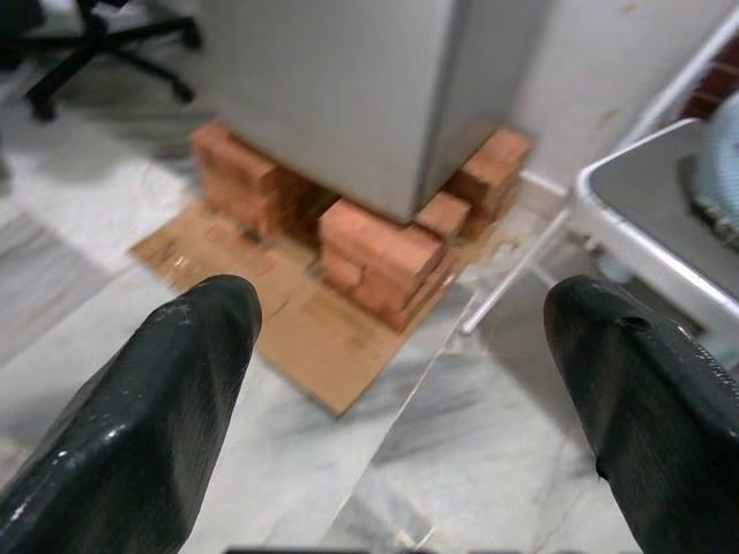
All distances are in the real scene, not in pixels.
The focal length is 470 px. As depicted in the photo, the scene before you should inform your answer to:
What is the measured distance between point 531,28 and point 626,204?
0.43 metres

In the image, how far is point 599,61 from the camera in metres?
0.88

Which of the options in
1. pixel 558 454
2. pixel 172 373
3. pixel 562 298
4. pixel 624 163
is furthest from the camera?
pixel 558 454

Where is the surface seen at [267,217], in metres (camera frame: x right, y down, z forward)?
(-0.215, -0.125, 0.983)

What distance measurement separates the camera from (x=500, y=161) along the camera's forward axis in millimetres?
967

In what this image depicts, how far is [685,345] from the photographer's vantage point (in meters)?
0.07

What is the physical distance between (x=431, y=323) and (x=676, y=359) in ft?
2.92

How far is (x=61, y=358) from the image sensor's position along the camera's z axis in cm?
85.0

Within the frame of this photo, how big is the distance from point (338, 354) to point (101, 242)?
1.903 feet

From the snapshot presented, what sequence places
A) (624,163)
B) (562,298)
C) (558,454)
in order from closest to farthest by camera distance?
(562,298)
(624,163)
(558,454)

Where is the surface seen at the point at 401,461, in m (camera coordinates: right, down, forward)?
(0.052, 0.308, 0.784)

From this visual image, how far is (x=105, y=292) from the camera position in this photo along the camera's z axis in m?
0.93

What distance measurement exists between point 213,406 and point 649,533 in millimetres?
70

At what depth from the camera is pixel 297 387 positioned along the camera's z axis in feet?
2.77

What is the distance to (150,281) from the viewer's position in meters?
0.96

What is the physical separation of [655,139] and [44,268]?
114.1cm

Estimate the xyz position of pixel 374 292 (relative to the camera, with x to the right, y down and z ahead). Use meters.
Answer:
(0.009, 0.029, 0.888)

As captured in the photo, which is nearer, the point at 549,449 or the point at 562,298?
the point at 562,298

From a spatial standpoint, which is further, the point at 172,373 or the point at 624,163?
the point at 624,163

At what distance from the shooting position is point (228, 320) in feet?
0.27

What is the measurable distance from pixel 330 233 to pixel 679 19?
70.6 centimetres

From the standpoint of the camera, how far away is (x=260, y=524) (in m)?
0.71

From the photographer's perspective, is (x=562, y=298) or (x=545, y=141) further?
(x=545, y=141)
